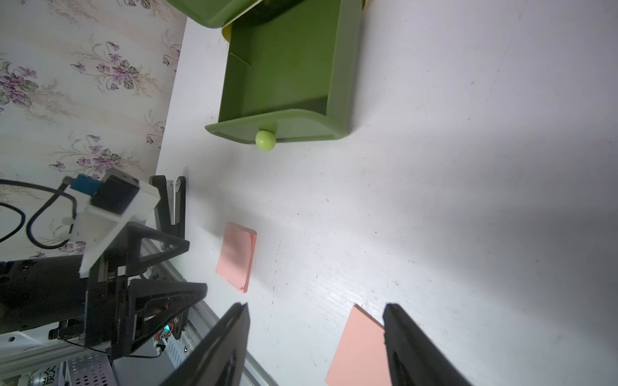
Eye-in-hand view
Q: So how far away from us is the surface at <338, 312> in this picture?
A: 21 cm
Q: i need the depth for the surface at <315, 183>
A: 24 cm
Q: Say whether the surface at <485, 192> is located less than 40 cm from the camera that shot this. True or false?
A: true
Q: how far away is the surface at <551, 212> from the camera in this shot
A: 13 cm
